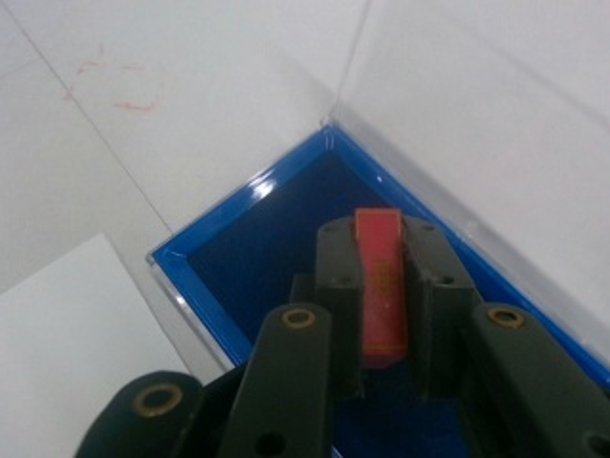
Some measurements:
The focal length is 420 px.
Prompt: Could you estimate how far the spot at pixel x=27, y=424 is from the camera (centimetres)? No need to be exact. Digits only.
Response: 14

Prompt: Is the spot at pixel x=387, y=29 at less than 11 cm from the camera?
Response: no

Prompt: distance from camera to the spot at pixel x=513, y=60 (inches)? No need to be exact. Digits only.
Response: 7

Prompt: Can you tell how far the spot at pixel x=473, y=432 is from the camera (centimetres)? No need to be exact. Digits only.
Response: 7

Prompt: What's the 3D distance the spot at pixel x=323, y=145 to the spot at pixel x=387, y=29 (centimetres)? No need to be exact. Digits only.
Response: 9

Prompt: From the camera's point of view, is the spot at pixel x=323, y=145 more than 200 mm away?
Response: no

